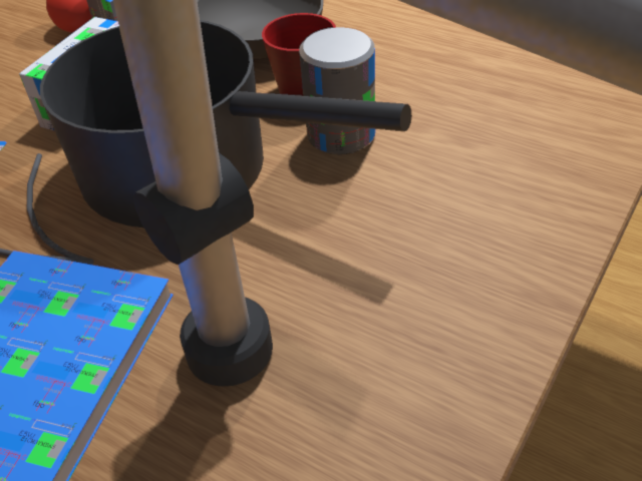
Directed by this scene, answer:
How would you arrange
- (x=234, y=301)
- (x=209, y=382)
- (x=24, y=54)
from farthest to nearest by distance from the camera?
1. (x=24, y=54)
2. (x=209, y=382)
3. (x=234, y=301)

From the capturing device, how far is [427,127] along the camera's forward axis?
2.560ft

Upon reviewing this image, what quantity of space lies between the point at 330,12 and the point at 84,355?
60.9cm

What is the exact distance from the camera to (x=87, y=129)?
0.616 m

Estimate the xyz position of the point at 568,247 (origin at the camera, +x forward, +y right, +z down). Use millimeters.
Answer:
(642, 221, 6)

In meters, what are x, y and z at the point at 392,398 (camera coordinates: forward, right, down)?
(0.543, 0.054, 0.119)

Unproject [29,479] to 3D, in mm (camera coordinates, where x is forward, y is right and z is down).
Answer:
(491, -199, 163)

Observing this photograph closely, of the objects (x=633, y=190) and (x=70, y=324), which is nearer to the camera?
(x=70, y=324)

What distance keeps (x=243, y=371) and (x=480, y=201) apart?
0.956 ft

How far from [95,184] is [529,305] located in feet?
1.325

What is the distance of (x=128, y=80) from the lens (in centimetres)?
78.4

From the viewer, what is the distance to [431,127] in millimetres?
780

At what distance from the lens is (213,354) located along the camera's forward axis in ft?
1.766

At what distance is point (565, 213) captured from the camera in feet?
2.207

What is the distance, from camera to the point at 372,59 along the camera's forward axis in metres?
0.698

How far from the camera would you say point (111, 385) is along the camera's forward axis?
552 mm

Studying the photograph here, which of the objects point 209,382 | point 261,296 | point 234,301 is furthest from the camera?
point 261,296

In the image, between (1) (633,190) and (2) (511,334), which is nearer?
(2) (511,334)

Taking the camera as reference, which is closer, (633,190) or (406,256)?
(406,256)

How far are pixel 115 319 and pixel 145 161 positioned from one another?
0.466ft

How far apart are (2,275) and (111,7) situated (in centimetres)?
42.5

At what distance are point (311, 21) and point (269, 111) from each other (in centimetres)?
24.4

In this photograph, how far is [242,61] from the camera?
73.0cm
